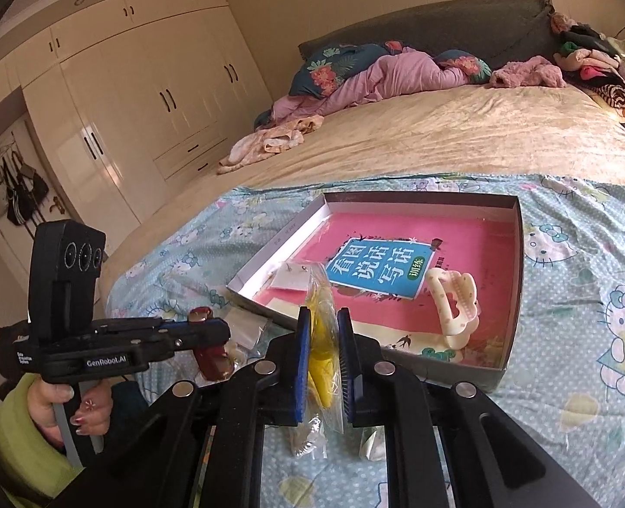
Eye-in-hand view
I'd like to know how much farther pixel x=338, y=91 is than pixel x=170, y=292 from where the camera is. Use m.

It's 0.87 metres farther away.

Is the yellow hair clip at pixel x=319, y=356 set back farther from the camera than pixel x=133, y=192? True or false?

false

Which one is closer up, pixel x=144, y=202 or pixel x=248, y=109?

The nearer one is pixel x=144, y=202.

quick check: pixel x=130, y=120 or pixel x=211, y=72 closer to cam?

pixel x=130, y=120

